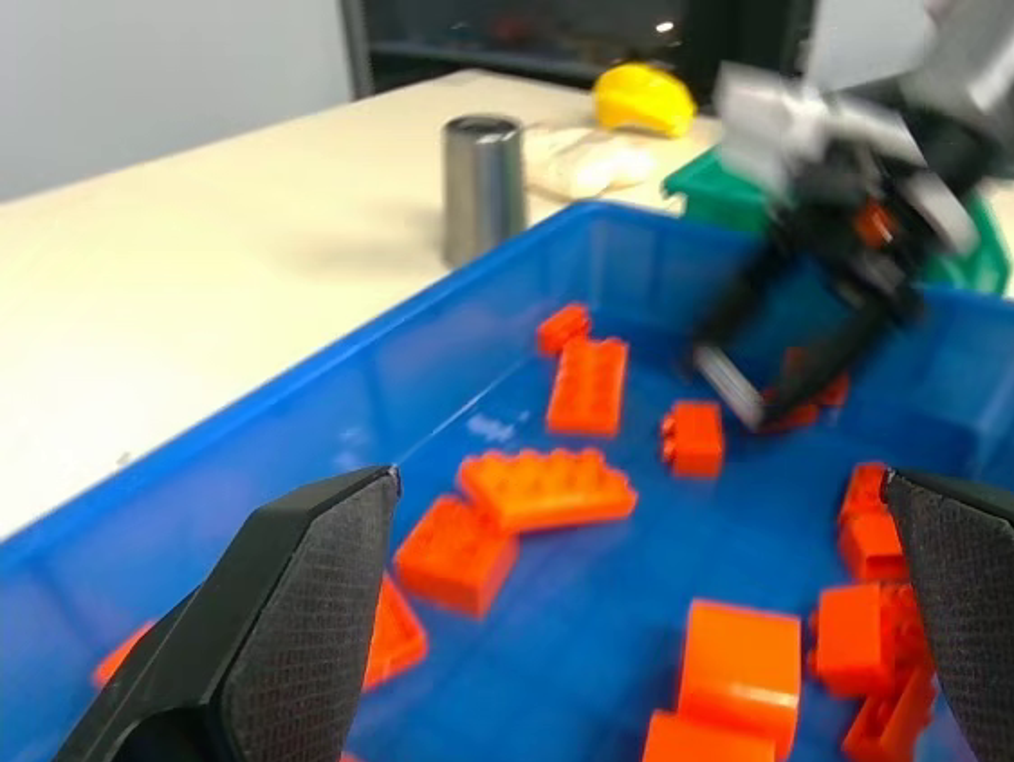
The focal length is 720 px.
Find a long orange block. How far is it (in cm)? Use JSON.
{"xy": [531, 488], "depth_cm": 24.1}
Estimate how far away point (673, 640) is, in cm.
22.6
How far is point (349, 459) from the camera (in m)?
0.262
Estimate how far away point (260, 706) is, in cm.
6.1
